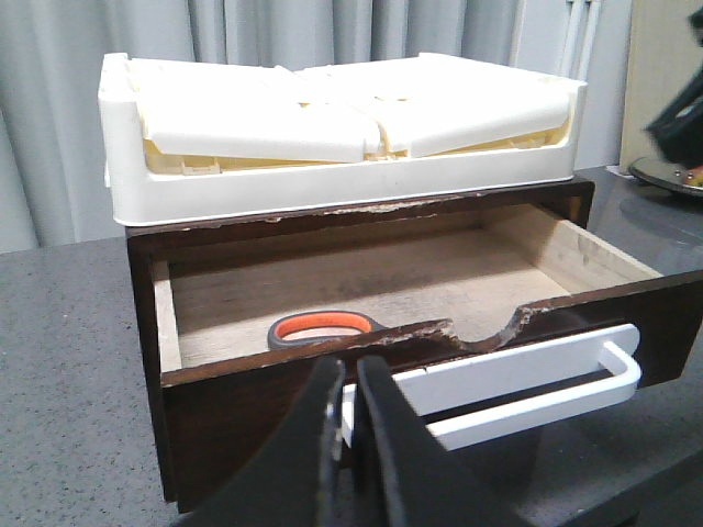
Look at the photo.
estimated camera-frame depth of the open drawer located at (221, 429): 232 mm
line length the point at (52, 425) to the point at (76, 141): 408 mm
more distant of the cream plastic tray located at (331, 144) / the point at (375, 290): The point at (375, 290)
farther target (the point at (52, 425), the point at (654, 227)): The point at (654, 227)
